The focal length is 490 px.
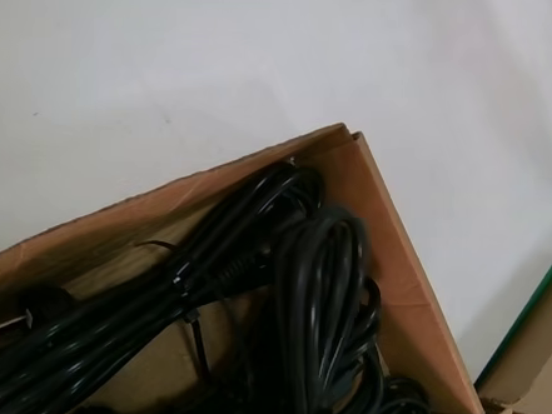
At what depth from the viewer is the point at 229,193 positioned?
223mm

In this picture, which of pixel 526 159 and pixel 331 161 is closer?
pixel 331 161

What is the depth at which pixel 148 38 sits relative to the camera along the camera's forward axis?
230 millimetres

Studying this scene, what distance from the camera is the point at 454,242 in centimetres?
36.5

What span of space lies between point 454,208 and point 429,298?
0.441 feet

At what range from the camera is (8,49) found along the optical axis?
0.628ft

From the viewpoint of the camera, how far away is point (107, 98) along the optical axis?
0.21m

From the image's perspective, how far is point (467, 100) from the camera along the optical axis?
0.40 metres

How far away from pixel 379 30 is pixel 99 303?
0.860ft

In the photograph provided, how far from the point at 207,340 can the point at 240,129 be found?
10.7cm

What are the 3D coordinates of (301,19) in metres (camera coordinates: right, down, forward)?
(0.015, -0.109, 0.294)

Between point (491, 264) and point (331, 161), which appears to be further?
point (491, 264)

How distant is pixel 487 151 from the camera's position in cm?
41.0

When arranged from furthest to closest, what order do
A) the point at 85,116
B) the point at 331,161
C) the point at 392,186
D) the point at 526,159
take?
the point at 526,159, the point at 392,186, the point at 331,161, the point at 85,116

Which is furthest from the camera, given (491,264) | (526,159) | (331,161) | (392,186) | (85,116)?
(526,159)

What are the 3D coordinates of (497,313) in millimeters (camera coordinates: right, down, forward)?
(179, 86, 390)

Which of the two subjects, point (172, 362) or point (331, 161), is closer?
point (172, 362)

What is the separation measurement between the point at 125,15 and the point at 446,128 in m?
0.25

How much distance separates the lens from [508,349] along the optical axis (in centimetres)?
38.5

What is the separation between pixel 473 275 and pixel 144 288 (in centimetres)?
27.7

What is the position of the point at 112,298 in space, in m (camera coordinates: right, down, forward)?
(-0.061, 0.034, 0.180)

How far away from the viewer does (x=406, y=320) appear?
0.27 metres

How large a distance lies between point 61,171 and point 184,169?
54 mm
